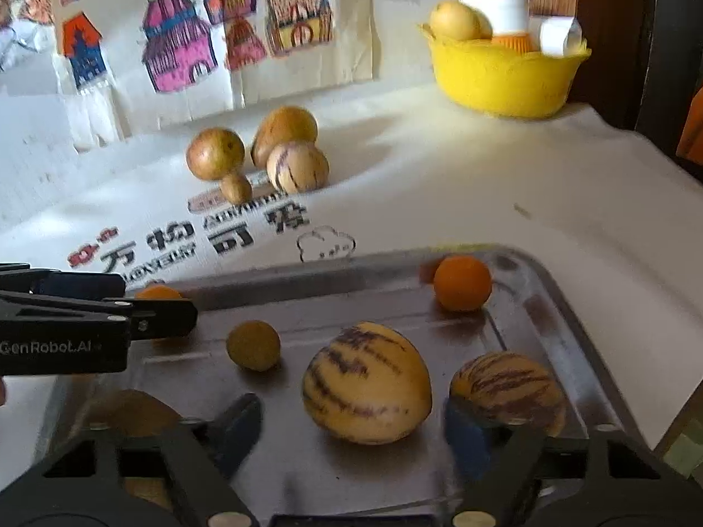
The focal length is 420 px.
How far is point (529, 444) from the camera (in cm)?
7.9
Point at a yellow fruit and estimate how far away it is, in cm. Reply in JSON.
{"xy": [510, 387], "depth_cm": 14.7}
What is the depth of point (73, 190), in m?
0.389
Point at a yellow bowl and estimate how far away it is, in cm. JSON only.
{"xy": [482, 76], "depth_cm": 38.5}
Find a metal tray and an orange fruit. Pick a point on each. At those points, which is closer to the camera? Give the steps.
Metal tray: pixel (299, 470), depth ≈ 18.2 cm
Orange fruit: pixel (464, 284), depth ≈ 22.9 cm
Depths: 18.2 < 22.9
Answer: metal tray
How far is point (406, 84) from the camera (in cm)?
51.4
